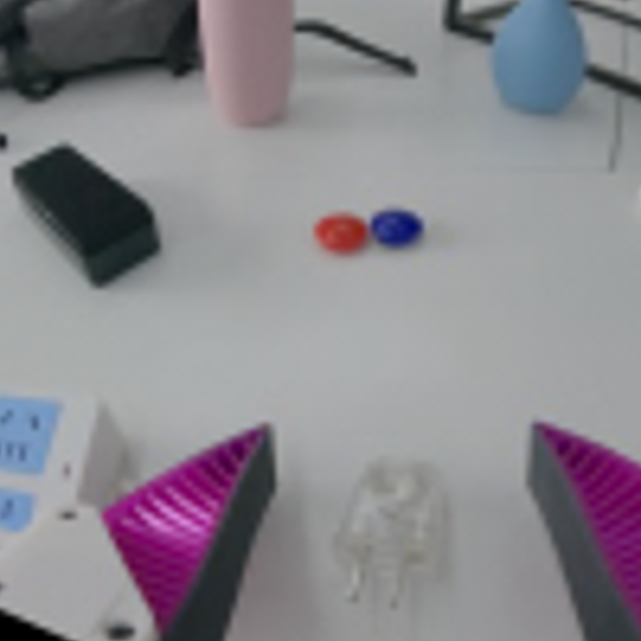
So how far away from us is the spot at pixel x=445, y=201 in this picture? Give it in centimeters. ~37 cm.
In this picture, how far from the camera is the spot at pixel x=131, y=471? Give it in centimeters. ~23 cm.
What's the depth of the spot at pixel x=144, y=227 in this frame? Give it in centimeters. ~31 cm.
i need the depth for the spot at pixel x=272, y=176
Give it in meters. ~0.39 m.
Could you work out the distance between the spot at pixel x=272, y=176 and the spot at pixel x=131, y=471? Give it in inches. ~9 in.
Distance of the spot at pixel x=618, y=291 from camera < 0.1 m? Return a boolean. False
